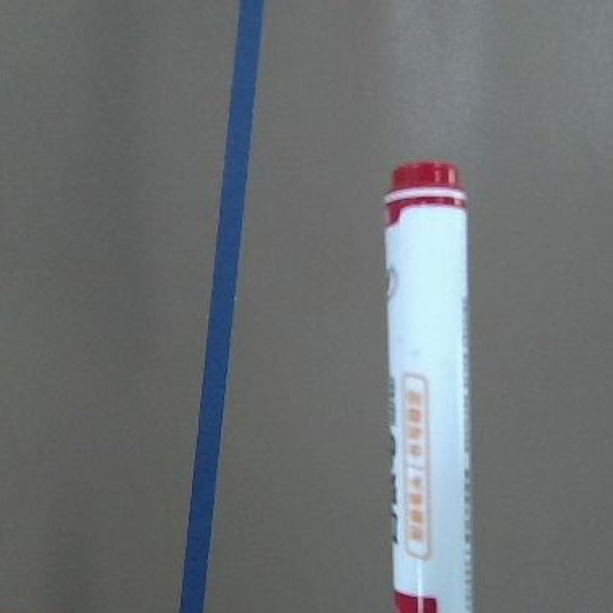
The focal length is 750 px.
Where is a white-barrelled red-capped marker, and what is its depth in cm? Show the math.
Location: (421, 504)
Edges: (394, 471), (469, 470)
Apparent size = sqrt((469 - 394)^2 + (471 - 470)^2) = 75 px
Real size: about 1.3 cm
Distance from the camera = focal length * real size / apparent size = 750 * 1.3 / 75 = 13.0 cm
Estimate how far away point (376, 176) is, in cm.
32.8
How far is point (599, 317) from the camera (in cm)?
33.9
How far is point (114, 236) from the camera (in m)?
0.318
